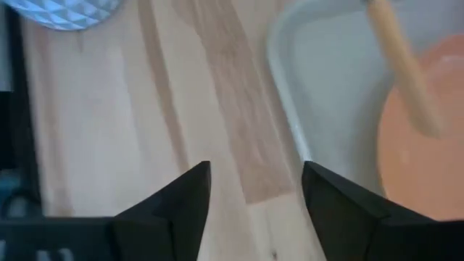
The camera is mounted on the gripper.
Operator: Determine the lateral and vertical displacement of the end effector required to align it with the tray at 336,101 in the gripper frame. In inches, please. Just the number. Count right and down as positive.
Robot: (3.6, -0.1)
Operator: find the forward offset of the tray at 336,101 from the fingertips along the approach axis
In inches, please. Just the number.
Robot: 5.1
